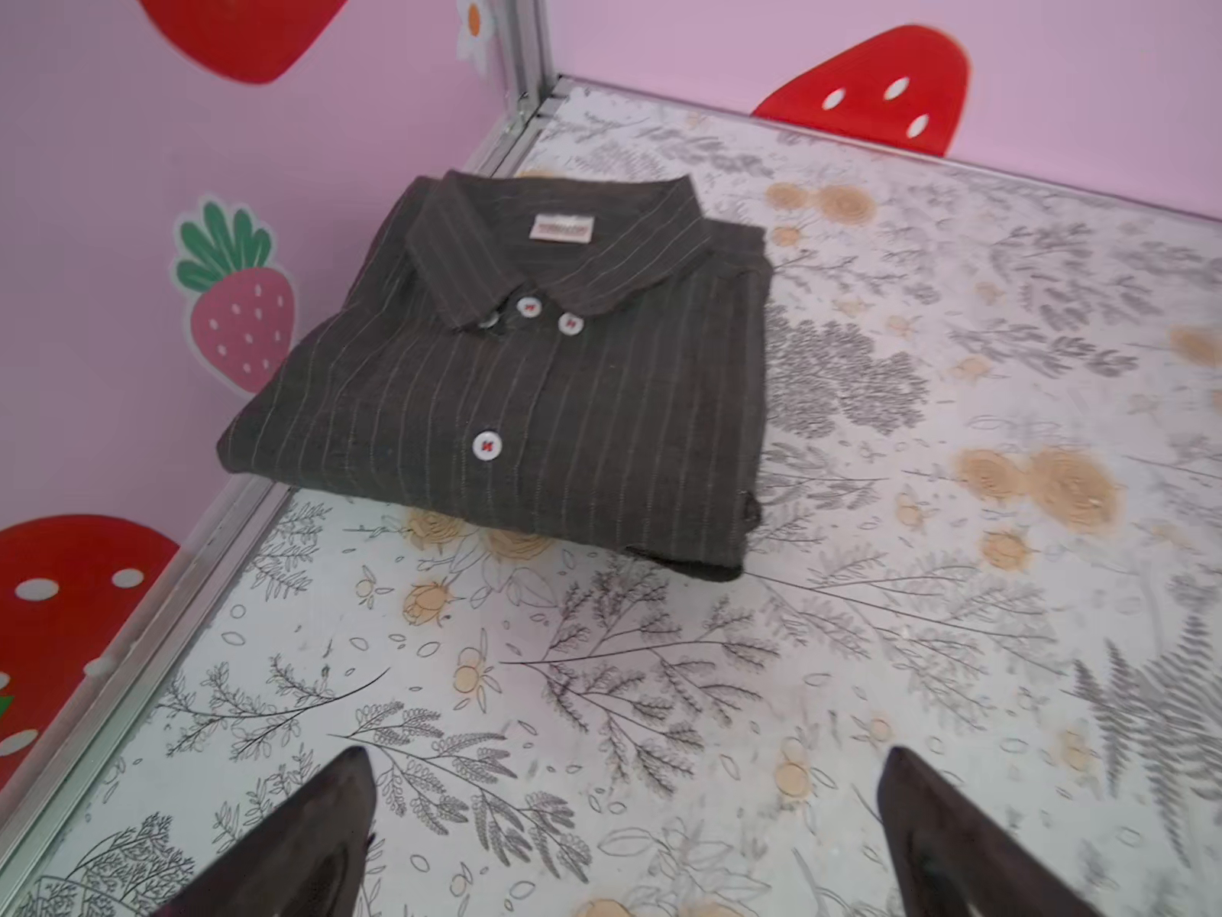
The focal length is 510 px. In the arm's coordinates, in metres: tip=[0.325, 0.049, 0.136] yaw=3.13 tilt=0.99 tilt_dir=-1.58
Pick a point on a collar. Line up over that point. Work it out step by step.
Collar: pixel (470, 272)
Where the gripper would land: (628, 787)
Error right in the image ≈ -0.080 m
Error up in the image ≈ 0.219 m
Image right, in the arm's axes = (cos(yaw), sin(yaw)) = (cos(3.13), sin(3.13)) = (-1.000, 0.012)
Image up, in the arm's axes = (-sin(yaw), cos(yaw)) = (-0.012, -1.000)
Move = error right × image right + error up × image up = -0.080 × (-1.000, 0.012) + 0.219 × (-0.012, -1.000) = (0.077, -0.220) m
Target = tip + move = (0.325, 0.049) + (0.077, -0.220) = (0.402, -0.171) m
Length of the move = √(0.077² + (-0.220)²) = 0.233 m
Lined up before moving (within 0.02 m)? 0.233 ≥ 0.02, so no
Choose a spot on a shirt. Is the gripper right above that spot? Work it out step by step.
Shirt: pixel (525, 383)
Where the gripper would land: (628, 787)
Error right in the image ≈ -0.044 m
Error up in the image ≈ 0.147 m
Image right, in the arm's axes = (cos(yaw), sin(yaw)) = (cos(3.13), sin(3.13)) = (-1.000, 0.012)
Image up, in the arm's axes = (-sin(yaw), cos(yaw)) = (-0.012, -1.000)
Move = error right × image right + error up × image up = -0.044 × (-1.000, 0.012) + 0.147 × (-0.012, -1.000) = (0.042, -0.148) m
Target = tip + move = (0.325, 0.049) + (0.042, -0.148) = (0.367, -0.099) m
Length of the move = √(0.042² + (-0.148)²) = 0.154 m
Lined up (within 0.02 m)? 0.154 ≥ 0.02, so no
